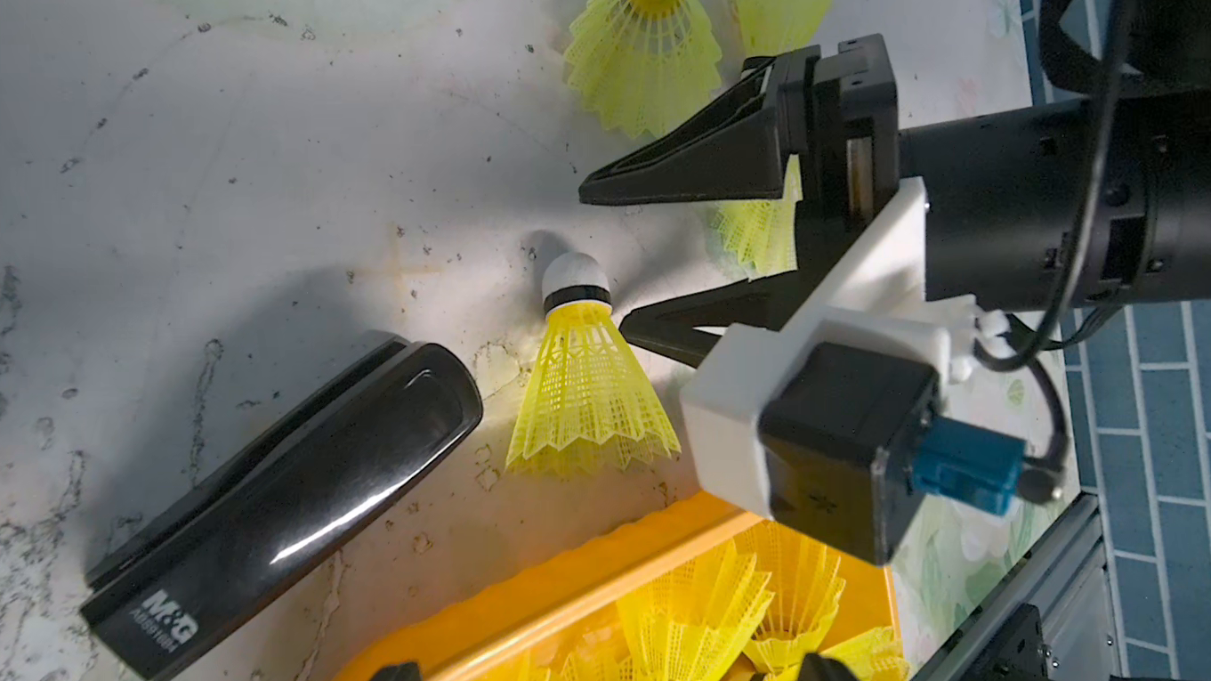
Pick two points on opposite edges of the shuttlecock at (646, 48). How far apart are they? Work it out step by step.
Real size ≈ 6.4 cm
Endpoints: (582, 98), (701, 6)
Apparent size = sqrt((701 - 582)^2 + (98 - 6)^2) = 150 px
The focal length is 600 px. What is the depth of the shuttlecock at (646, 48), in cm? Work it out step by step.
Depth = focal length * real size / apparent size = 600 * 6.4 / 150 = 25.6 cm
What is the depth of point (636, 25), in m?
0.255
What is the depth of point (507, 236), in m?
0.233
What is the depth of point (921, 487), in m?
0.120
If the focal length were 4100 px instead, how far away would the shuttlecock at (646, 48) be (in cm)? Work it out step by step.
Depth = focal length * real size / apparent size = 4100 * 6.4 / 150 = 174.9 cm
